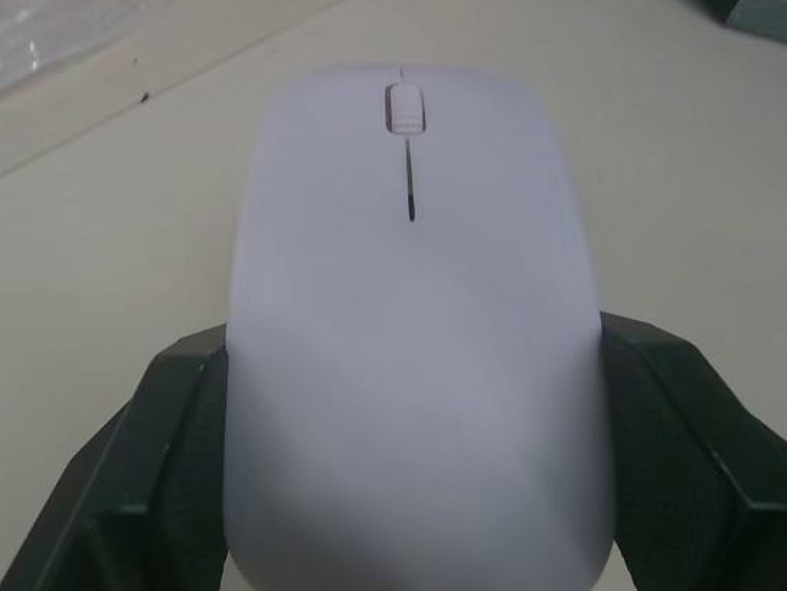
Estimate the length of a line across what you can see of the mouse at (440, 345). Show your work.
Physical size: about 5.5 cm
Edge pixels: (227, 345), (598, 345)
Size in the image = 598 - 227 = 371 px
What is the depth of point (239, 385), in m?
0.081
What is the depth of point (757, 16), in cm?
24.7
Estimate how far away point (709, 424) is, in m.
0.063
